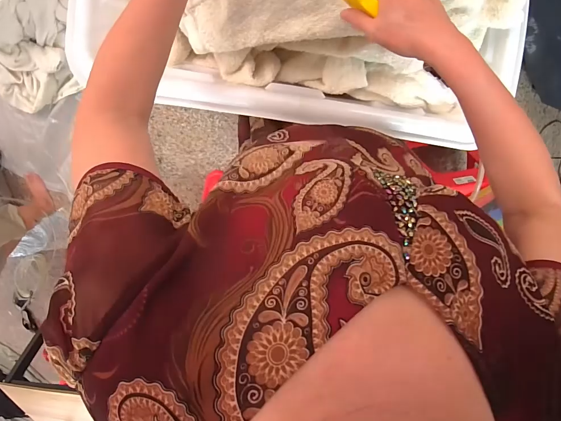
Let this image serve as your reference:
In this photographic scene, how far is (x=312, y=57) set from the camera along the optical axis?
0.525m

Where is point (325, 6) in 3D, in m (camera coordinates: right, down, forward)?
(0.057, -0.242, 0.363)

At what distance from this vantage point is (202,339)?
0.163 m

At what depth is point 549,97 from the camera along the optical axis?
108.6 cm

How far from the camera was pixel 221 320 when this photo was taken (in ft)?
0.571

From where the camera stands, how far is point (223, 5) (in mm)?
394

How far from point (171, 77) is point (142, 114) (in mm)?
220

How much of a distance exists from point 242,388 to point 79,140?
22.9 centimetres

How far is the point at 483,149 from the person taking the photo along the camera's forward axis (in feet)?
0.939

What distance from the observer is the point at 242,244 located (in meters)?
0.228

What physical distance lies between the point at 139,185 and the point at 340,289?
0.489ft

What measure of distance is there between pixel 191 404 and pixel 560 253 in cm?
28.6

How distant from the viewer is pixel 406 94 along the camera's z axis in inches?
19.99

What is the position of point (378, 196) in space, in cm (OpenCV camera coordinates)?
(7.3, -1.0, 25.2)

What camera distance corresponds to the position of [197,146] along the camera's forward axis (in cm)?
133.8

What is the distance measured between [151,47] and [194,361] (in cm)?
27.0

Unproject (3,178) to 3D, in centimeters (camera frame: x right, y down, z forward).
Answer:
(-143.3, -12.8, 137.6)
